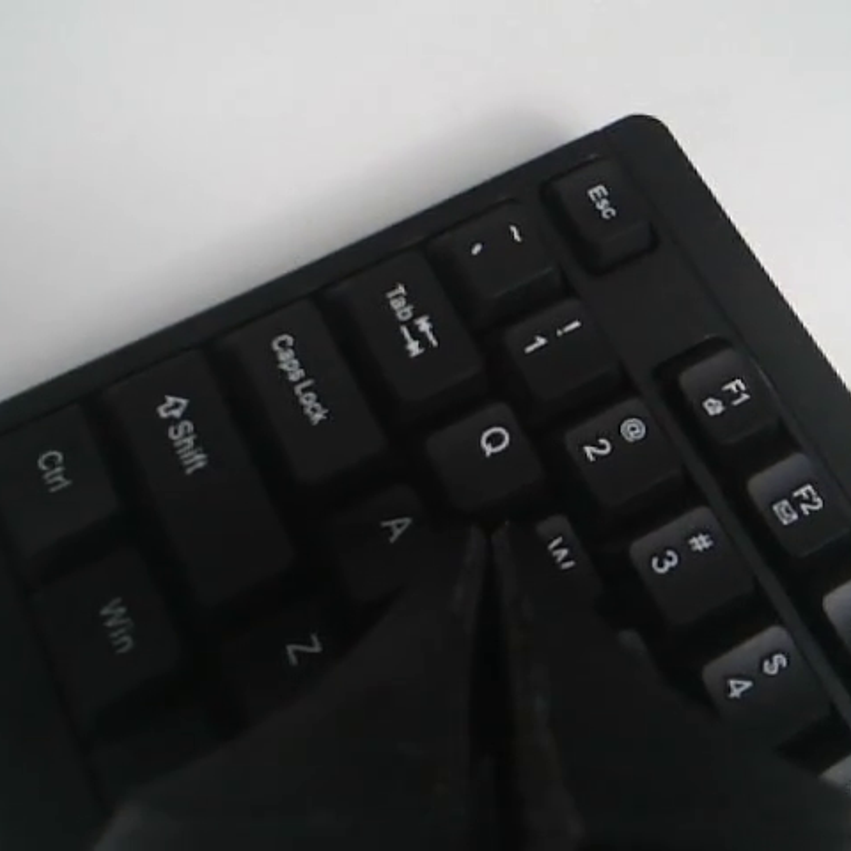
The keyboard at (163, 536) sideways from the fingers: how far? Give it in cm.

Should be 5 cm left.

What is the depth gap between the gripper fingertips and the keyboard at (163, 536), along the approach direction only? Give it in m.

0.01 m more.

